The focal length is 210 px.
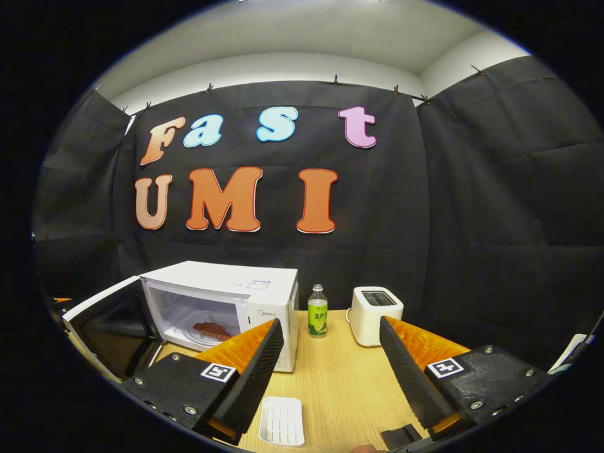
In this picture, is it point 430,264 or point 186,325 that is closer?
point 186,325

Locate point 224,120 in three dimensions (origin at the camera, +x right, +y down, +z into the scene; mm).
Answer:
(-417, -611, 850)

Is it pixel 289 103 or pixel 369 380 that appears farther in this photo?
pixel 289 103

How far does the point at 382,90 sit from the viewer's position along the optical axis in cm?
86.9

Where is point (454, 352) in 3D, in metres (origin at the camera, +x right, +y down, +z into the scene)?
(0.081, 0.080, 0.065)

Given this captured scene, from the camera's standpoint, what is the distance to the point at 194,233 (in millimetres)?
836

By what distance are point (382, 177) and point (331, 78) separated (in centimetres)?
76.4

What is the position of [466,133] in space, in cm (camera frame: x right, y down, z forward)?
(75.5, -52.0, 61.6)

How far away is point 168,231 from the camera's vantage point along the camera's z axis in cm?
83.8

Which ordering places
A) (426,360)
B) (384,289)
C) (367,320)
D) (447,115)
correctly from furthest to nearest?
(447,115), (384,289), (367,320), (426,360)

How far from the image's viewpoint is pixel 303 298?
0.836 meters

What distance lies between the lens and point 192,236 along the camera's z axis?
2.743 ft

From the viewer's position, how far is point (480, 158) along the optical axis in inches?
22.03

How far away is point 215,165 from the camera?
2.736 feet

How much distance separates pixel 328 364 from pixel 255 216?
0.674 m

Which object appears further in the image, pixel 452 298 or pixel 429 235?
pixel 429 235

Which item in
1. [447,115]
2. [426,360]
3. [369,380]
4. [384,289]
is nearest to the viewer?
[426,360]

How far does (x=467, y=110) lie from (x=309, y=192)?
37.09 inches

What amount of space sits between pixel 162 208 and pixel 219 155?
0.417 metres

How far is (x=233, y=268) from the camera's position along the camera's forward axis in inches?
23.20

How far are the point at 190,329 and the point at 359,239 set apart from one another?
2.491ft

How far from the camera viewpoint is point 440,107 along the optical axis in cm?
76.7

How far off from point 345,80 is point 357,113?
352 millimetres
